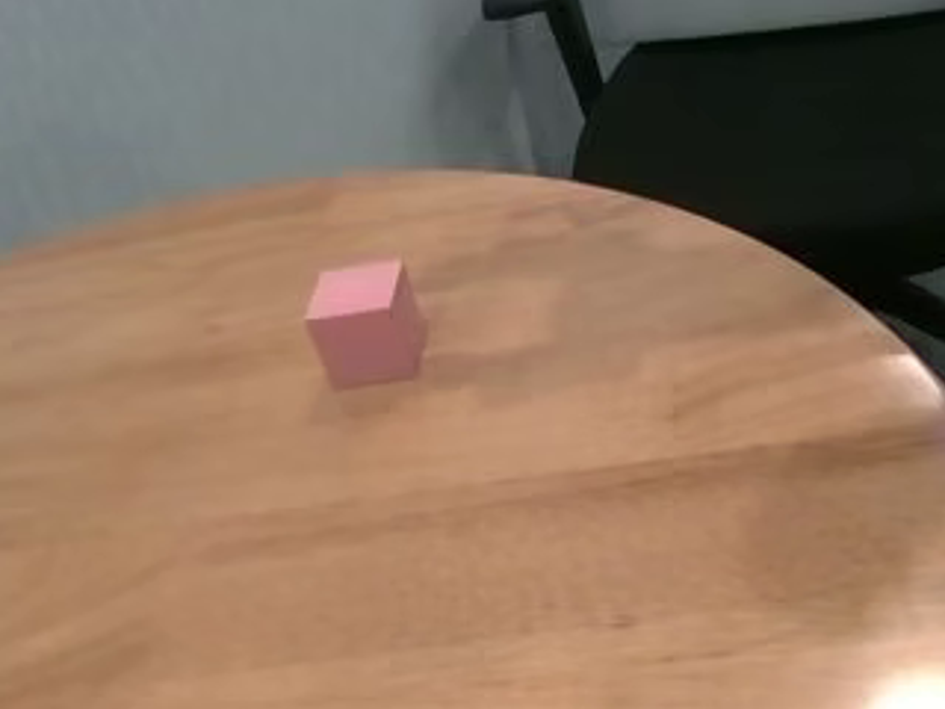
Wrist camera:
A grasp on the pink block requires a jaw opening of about 3.9 centimeters.
